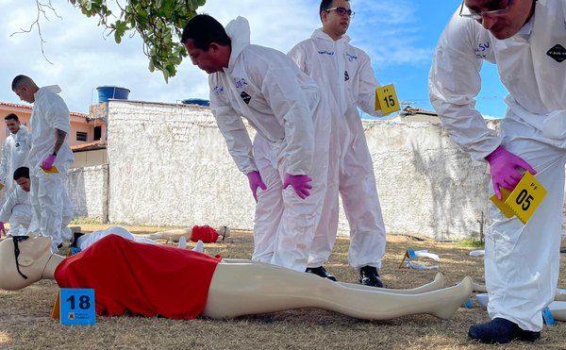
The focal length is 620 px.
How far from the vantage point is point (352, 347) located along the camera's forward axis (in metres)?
2.24

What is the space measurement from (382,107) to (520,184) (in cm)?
208

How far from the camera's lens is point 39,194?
6.67 meters

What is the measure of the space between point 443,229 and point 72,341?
835 cm

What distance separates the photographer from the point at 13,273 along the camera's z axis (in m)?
2.83

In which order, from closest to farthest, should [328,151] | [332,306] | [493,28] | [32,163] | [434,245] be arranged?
[493,28]
[332,306]
[328,151]
[32,163]
[434,245]

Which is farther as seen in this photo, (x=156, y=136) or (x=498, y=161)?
(x=156, y=136)

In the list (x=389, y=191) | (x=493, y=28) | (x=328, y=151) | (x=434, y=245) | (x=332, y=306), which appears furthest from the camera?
(x=389, y=191)

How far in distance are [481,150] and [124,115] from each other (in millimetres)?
14111

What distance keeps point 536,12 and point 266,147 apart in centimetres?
206

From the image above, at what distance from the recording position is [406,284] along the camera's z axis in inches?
165

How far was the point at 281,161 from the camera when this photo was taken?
11.9 ft

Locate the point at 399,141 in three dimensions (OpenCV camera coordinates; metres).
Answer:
(2.03, -0.58, 10.83)

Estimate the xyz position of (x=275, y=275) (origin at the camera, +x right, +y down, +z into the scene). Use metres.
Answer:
(-0.03, 0.43, 2.68)

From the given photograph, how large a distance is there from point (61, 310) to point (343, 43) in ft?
9.13

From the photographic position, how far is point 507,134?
8.49 ft

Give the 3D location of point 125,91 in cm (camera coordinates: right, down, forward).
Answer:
(-719, -380, 2799)

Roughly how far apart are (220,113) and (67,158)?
3458 mm

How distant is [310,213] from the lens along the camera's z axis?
11.3ft

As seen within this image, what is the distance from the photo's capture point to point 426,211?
10.2 meters

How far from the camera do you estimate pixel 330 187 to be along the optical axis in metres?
3.98

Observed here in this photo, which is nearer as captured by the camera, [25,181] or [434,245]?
[25,181]

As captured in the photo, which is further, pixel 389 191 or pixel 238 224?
pixel 238 224
